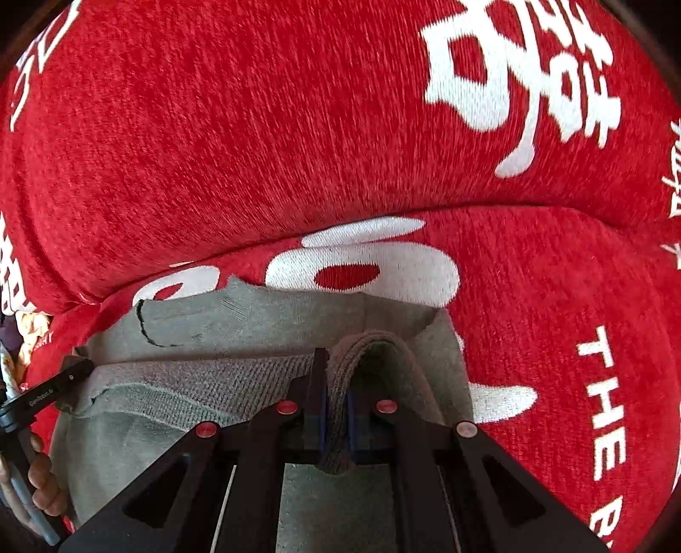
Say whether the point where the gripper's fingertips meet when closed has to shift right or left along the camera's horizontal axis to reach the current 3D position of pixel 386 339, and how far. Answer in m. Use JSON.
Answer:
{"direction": "right", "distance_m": 0.021}

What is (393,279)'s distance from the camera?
0.173 m

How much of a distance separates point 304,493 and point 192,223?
0.620 feet

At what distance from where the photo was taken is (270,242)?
218 millimetres

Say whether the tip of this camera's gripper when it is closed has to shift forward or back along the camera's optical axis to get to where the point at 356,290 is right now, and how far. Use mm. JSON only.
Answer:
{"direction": "forward", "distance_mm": 46}

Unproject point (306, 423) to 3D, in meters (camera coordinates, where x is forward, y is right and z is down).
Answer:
(0.071, -0.008, 0.040)

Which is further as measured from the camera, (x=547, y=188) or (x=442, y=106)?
(x=547, y=188)

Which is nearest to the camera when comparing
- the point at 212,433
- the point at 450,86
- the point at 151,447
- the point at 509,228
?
the point at 212,433

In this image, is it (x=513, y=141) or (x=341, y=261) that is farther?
(x=341, y=261)

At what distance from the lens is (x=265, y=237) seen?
0.203 m

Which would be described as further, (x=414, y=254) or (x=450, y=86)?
(x=414, y=254)

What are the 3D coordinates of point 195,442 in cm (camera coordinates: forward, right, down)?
(5.7, -3.9, 4.3)

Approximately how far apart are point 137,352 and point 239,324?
0.129 metres

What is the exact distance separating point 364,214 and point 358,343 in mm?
117

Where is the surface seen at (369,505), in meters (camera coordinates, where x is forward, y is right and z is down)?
(0.084, 0.015, 0.093)

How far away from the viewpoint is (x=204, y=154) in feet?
0.416

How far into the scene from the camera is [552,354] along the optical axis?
0.377 feet

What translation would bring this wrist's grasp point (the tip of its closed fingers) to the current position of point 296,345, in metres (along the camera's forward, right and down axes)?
(0.024, -0.024, -0.003)

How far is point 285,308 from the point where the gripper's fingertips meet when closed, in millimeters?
59

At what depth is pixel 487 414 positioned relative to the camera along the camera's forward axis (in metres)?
0.111

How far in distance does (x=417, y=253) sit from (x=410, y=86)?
11.4 centimetres

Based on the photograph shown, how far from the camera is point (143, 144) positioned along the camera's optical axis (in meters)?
0.114

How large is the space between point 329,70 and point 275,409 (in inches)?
5.76

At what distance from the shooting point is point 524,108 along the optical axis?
93 millimetres

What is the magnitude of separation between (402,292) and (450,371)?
0.216 ft

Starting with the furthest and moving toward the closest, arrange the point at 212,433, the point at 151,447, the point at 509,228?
1. the point at 509,228
2. the point at 151,447
3. the point at 212,433

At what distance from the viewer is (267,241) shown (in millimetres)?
218
